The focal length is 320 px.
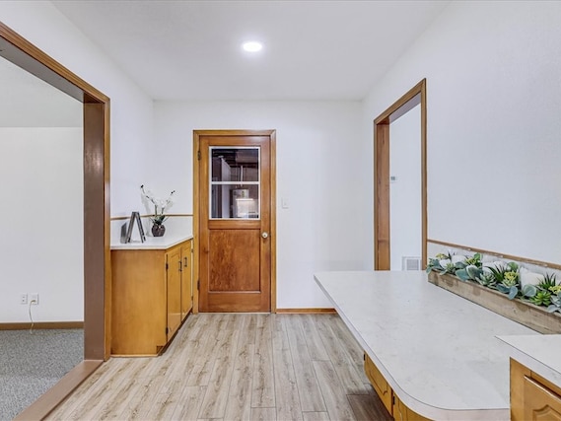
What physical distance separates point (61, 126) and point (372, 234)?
332 cm

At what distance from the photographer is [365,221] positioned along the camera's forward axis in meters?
3.57

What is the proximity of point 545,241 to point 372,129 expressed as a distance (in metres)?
2.30

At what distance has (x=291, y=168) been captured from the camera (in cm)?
370

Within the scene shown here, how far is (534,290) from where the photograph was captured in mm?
1195

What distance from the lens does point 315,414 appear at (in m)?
1.90

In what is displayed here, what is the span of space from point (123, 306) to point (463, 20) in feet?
10.0

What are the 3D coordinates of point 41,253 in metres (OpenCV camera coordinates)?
(-2.41, 0.44, 3.11)

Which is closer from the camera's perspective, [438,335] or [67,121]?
[438,335]

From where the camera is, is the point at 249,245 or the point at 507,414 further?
the point at 249,245

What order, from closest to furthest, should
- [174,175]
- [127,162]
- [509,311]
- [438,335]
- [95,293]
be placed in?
[438,335] < [509,311] < [95,293] < [127,162] < [174,175]

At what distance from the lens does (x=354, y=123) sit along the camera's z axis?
376cm

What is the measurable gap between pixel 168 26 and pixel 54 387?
2542mm

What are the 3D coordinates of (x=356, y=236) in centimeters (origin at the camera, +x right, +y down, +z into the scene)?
(88, 30, 375)

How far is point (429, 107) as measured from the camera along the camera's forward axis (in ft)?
7.16

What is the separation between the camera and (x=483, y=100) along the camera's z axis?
1.65 metres

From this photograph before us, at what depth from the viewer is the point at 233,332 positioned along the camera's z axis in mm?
3114

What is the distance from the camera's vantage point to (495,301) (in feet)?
4.44

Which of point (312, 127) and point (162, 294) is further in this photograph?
point (312, 127)

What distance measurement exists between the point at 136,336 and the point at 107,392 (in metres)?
0.54

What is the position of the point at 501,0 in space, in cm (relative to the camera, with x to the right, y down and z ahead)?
(103, -98, 154)

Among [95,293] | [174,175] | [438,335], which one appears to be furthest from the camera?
[174,175]

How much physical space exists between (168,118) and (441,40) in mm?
2814
